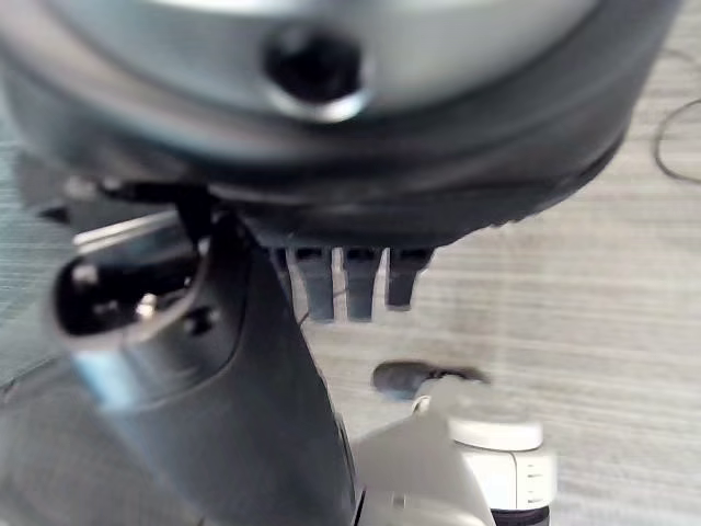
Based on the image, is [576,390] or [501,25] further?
[576,390]

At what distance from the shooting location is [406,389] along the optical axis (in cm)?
63.5

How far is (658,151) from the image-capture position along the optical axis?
21.42 inches

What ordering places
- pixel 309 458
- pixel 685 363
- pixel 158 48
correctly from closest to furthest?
pixel 158 48 → pixel 309 458 → pixel 685 363

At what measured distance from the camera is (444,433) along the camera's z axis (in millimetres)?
225

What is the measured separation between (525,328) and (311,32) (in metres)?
0.636

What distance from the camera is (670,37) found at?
54.2cm

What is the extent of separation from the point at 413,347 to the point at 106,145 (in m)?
0.629

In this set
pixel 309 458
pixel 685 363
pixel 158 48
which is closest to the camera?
pixel 158 48

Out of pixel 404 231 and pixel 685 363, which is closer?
pixel 404 231

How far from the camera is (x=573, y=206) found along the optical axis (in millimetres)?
573

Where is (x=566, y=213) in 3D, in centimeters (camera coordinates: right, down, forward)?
(37.7, -10.7, 57.5)

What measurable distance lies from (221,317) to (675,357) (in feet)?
2.373

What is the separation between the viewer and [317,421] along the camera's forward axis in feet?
0.224

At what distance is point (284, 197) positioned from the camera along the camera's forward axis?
61 mm

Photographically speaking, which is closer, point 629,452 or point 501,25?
point 501,25

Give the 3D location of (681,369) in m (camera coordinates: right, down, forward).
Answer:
(0.523, 0.149, 0.515)

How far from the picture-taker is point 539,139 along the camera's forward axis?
0.175 ft

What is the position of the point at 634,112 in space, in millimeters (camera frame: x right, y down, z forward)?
(485, -277, 558)

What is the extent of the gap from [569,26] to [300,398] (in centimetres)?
7.1

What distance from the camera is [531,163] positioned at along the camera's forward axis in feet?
0.194

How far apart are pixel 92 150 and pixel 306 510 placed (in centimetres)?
7.8

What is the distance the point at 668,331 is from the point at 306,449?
0.694 meters
